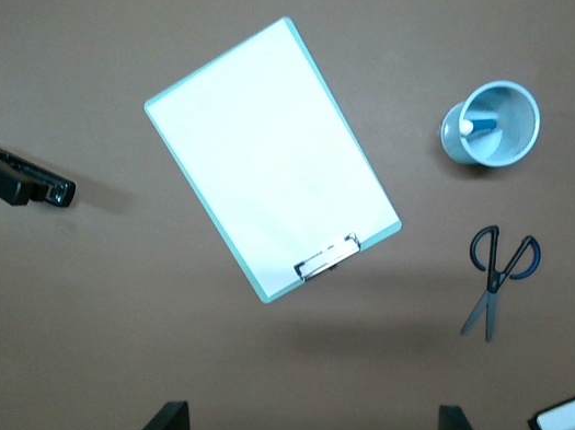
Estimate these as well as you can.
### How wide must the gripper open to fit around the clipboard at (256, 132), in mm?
I'd say 221 millimeters.

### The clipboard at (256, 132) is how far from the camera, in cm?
I'd say 55.6 centimeters.

